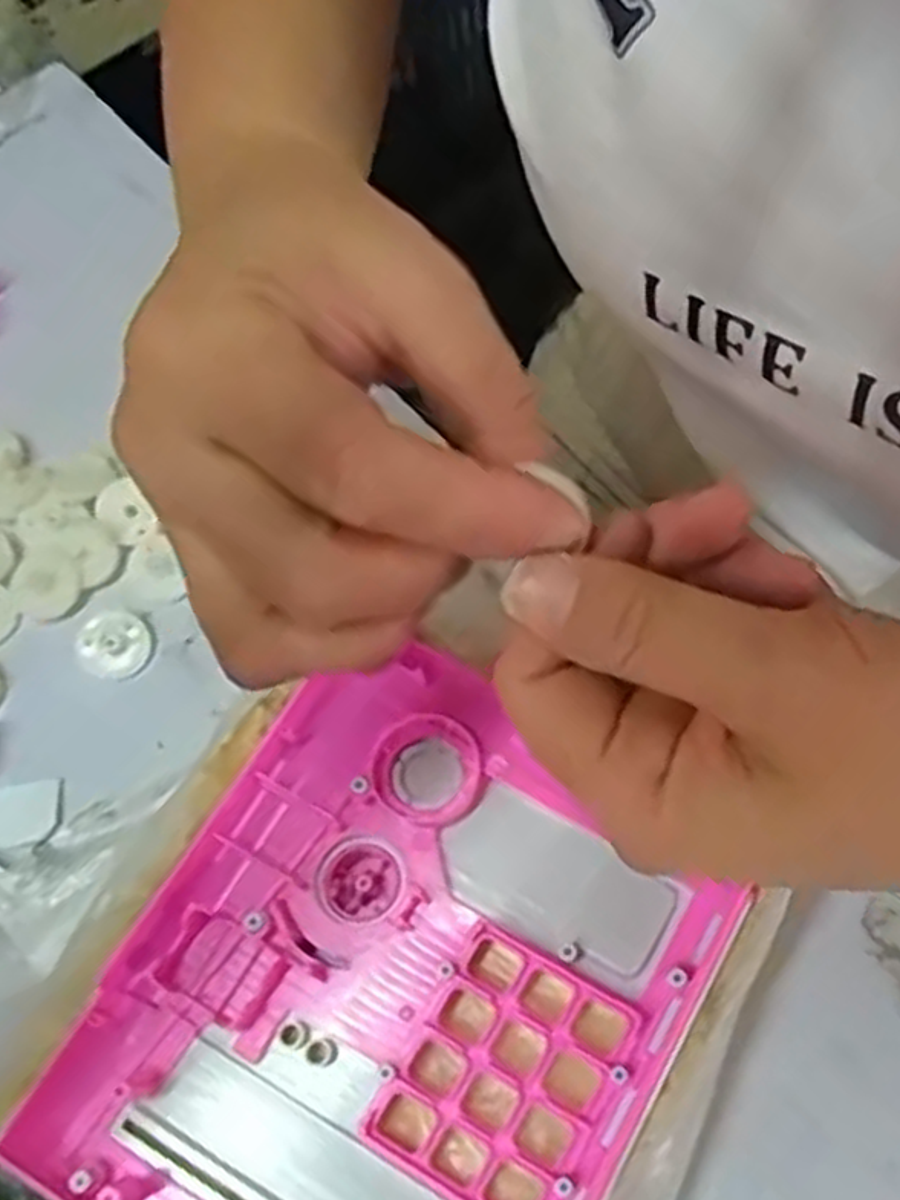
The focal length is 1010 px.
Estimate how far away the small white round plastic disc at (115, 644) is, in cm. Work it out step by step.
Endpoints: (74, 644), (155, 644)
Actual span ~ 2.7 cm
Span in pixels = 155 - 74 = 81 px
Depth = focal length * actual span / span in pixels = 1010 * 2.7 / 81 = 33.7 cm
